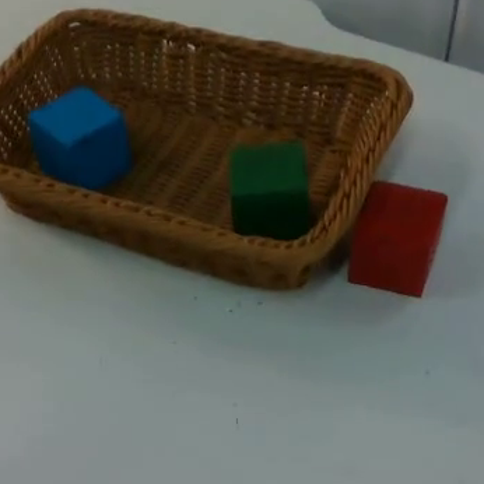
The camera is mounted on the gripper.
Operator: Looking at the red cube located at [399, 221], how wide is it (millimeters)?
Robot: 50
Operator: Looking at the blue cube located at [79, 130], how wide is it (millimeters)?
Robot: 70
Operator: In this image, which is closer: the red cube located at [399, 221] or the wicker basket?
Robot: red cube
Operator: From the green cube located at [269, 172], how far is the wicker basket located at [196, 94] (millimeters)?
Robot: 152
